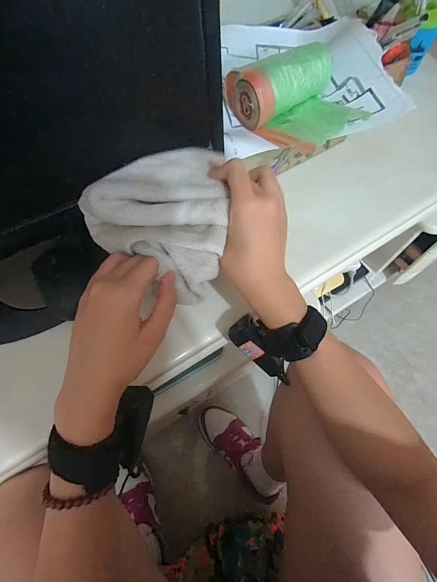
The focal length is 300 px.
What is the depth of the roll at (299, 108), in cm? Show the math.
Edges: (230, 110), (329, 51)
Real size ≈ 14.2 cm
Apparent size = √((329 − 230)² + (110 − 51)²) = 115 px
Depth = focal length × real size ÷ apparent size = 300 × 14.2 ÷ 115 = 37.0 cm
